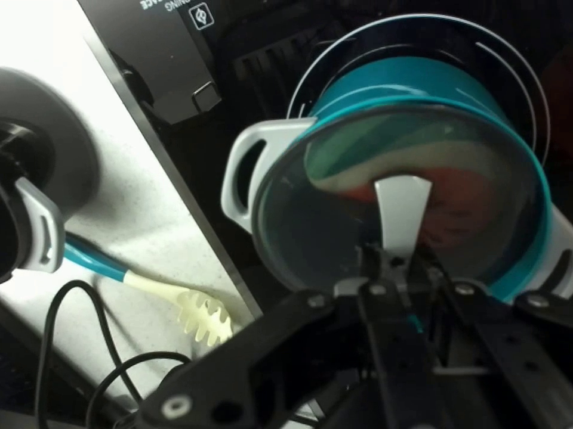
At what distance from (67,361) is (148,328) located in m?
0.119

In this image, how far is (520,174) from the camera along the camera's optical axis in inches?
5.82

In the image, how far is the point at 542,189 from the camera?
148 millimetres

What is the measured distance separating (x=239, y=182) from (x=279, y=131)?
3.4cm

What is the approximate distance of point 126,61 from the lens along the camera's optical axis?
0.254m

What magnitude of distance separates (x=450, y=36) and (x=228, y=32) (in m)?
0.112

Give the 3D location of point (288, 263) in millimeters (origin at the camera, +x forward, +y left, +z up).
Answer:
(180, -1, -20)

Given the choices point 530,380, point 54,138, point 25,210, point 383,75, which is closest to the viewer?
point 530,380

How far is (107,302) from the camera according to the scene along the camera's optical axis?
1.257ft

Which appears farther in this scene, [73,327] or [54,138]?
[73,327]

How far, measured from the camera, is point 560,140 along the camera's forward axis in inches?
8.71

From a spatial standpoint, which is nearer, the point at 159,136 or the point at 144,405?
the point at 144,405

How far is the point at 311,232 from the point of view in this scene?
0.170 m

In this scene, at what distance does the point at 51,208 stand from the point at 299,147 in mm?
156

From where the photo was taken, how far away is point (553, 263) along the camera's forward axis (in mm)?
163

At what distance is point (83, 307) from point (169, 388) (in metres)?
0.343

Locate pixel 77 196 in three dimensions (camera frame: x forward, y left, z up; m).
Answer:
(0.294, 0.135, 0.012)

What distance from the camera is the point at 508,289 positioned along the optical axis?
168 millimetres

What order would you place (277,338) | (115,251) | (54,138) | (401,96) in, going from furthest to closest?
1. (115,251)
2. (54,138)
3. (401,96)
4. (277,338)

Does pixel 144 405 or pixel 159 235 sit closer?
pixel 144 405

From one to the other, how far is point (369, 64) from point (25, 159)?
0.615 ft

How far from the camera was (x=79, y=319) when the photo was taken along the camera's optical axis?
40.7 cm

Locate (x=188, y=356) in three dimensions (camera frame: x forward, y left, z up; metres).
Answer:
(0.404, 0.088, -0.129)
